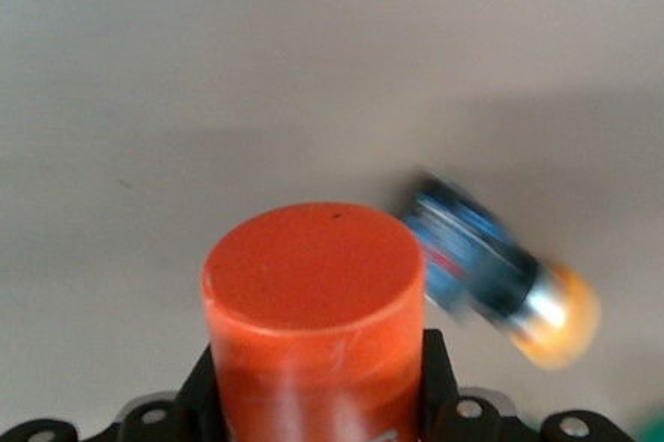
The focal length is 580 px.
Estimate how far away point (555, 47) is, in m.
0.197
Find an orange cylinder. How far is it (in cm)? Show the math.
Pixel: (311, 287)
Endpoints: (212, 348), (419, 348)
Size in pixels = 419 − 212 = 207 px
True size ≈ 4.2 cm
Depth = focal length × true size ÷ size in pixels = 580 × 4.2 ÷ 207 = 11.8 cm
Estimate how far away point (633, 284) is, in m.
0.237
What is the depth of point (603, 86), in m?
0.201
